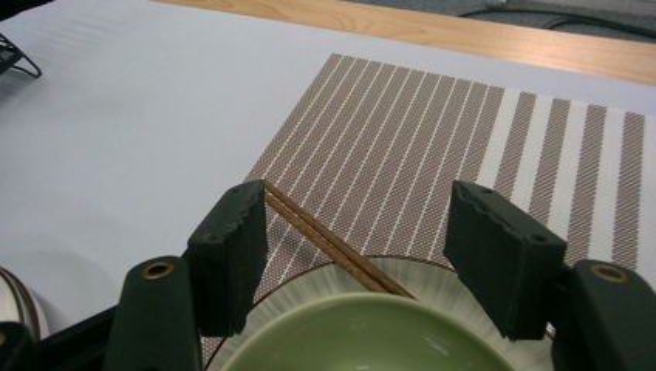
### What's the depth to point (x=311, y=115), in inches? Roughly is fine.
11 in

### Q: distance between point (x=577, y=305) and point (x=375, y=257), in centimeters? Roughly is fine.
12 cm

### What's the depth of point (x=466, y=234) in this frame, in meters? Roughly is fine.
0.09 m

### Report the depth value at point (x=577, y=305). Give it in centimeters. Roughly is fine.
6 cm

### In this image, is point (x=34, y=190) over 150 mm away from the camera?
yes

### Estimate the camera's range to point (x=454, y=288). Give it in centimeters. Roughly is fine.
16 cm

